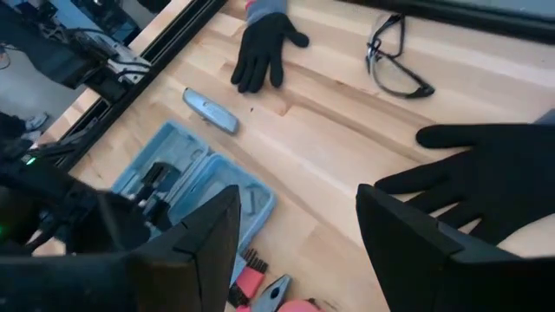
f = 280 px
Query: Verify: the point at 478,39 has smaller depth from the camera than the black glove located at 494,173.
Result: no
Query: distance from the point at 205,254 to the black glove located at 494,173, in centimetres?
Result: 30.4 centimetres
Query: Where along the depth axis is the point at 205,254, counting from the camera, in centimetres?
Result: 6.5 centimetres
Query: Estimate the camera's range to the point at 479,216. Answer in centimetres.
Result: 26.3 centimetres
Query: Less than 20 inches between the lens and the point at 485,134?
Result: yes
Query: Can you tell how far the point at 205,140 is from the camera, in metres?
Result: 0.451 metres
